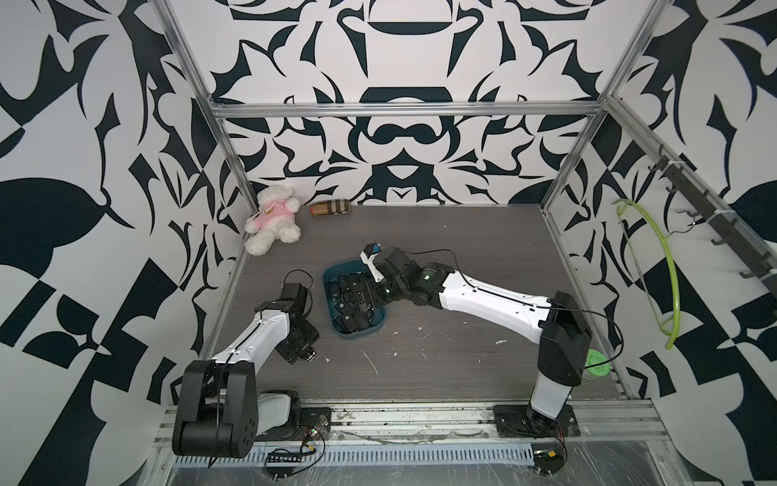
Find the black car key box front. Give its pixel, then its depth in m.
(344, 322), 0.891 m
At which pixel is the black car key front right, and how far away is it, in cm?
(363, 319), 90.7 cm
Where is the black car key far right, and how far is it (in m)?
(354, 298), 0.708 m
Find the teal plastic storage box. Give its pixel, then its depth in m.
(333, 269), 0.967 m
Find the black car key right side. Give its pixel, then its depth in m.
(372, 301), 0.699 m
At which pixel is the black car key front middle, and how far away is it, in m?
(335, 290), 0.962 m
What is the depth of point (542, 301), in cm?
49.1
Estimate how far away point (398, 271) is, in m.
0.612
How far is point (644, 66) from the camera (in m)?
0.804
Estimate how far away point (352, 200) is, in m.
1.237
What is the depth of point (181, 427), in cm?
41.3
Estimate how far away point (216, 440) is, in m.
0.408
